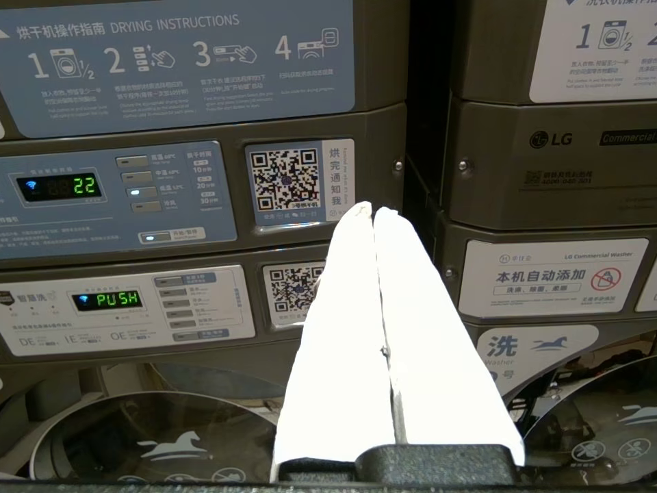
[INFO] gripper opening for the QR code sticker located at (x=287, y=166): 6.1 centimetres.
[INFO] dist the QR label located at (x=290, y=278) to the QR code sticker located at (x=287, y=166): 13.0 centimetres.
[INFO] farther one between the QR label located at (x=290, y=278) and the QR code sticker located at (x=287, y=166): The QR label.
